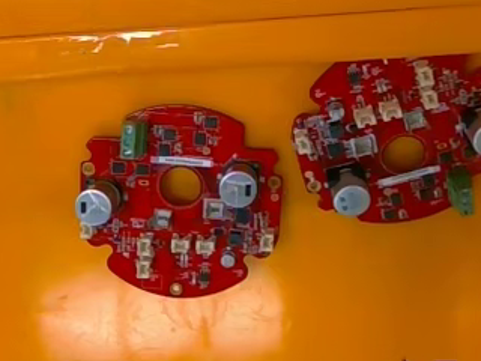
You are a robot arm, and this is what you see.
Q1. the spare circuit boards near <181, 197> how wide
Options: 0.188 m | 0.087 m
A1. 0.087 m

